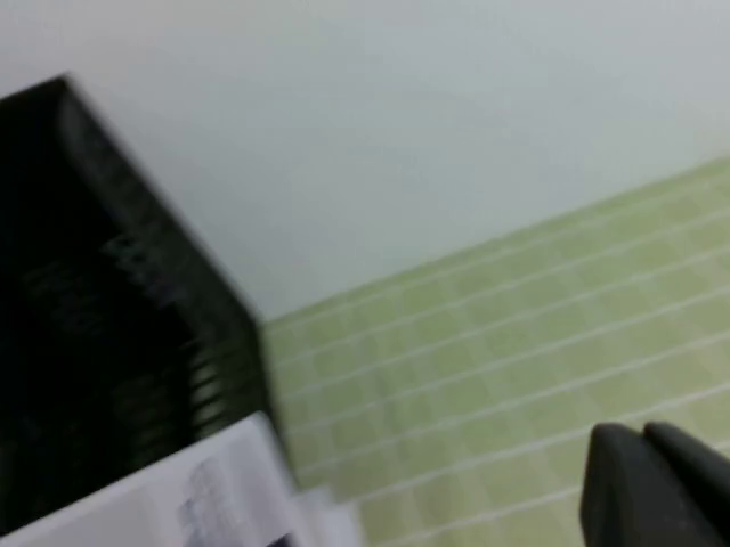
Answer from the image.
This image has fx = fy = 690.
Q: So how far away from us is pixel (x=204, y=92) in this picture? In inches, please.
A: 19.7 inches
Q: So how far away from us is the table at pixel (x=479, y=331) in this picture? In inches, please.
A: 21.7 inches
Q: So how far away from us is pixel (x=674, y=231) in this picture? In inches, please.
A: 22.8 inches
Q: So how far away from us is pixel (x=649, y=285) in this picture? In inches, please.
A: 21.3 inches
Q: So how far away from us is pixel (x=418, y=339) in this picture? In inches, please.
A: 22.1 inches
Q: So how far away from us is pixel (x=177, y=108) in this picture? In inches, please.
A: 19.8 inches
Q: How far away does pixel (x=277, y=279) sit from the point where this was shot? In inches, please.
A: 24.3 inches
